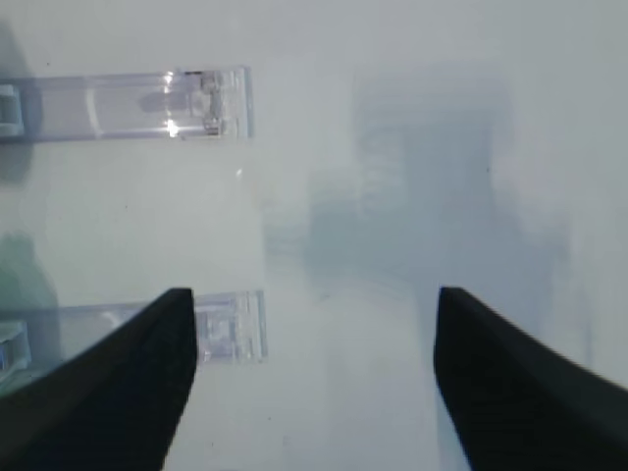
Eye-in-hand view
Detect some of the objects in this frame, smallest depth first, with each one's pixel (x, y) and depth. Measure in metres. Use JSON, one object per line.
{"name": "clear plastic tube", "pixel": [217, 103], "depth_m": 0.257}
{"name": "clear plastic tube", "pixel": [231, 327], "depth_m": 0.271}

